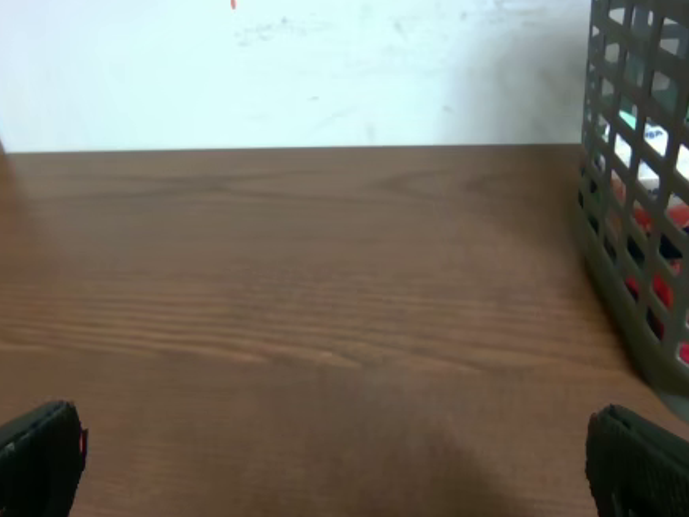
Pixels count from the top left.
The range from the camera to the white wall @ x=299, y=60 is 57 cm.
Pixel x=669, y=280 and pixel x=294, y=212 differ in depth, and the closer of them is pixel x=669, y=280.
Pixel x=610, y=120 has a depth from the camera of 31 cm.
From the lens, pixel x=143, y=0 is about 55 cm away.
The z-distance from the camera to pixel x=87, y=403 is 32 cm.
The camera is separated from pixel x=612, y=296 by 35 cm.
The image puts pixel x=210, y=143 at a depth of 64 cm.
